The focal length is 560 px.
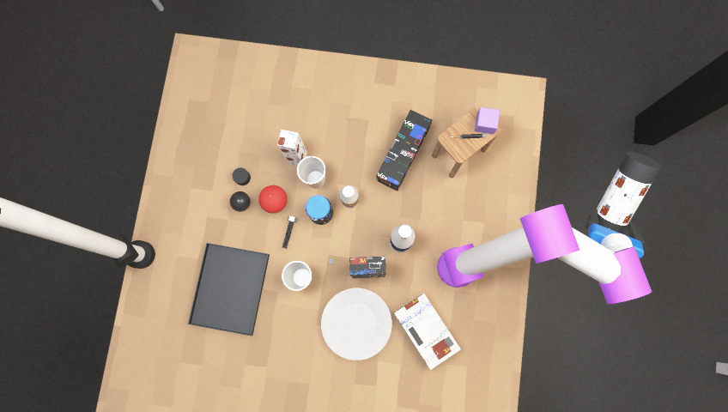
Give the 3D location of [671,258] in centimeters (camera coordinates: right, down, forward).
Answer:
(133.2, 22.9, 241.3)

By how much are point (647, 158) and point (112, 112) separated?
2260 millimetres

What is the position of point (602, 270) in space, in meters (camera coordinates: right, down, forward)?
(0.437, 0.119, 1.023)

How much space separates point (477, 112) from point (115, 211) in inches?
70.80

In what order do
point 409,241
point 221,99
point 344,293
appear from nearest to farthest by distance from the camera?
point 409,241 < point 344,293 < point 221,99

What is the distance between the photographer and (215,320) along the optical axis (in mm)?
1507

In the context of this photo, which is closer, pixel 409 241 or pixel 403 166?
pixel 409 241

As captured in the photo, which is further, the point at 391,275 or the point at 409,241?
the point at 391,275

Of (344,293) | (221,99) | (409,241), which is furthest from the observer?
(221,99)

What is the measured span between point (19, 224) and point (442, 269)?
0.971m

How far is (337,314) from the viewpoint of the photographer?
1502 mm

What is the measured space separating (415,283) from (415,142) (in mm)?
385

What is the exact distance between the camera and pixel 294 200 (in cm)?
156.3

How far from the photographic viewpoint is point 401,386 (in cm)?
147.2

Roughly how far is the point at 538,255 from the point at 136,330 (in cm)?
108.7

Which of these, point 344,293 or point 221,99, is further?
point 221,99

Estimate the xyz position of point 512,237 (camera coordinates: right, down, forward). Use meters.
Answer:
(0.294, 0.062, 1.101)

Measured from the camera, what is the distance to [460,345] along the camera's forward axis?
148.7 centimetres

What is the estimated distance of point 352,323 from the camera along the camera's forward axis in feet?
4.916

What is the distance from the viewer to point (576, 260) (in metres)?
1.016

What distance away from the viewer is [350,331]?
149.5cm

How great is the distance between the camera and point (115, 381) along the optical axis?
4.880 feet

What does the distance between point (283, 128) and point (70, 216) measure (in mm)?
1429
